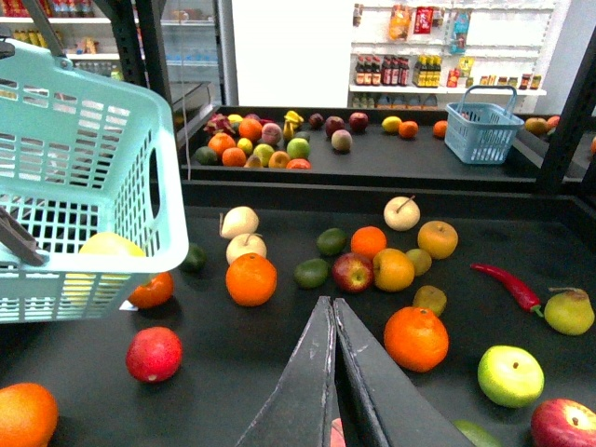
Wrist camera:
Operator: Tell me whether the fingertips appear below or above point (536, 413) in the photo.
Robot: above
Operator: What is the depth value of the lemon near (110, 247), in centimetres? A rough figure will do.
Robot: 43 centimeters
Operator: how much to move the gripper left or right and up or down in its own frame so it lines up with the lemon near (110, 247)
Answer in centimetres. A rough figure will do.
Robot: left by 23 centimeters, then down by 16 centimeters
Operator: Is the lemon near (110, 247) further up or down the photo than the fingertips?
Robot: up
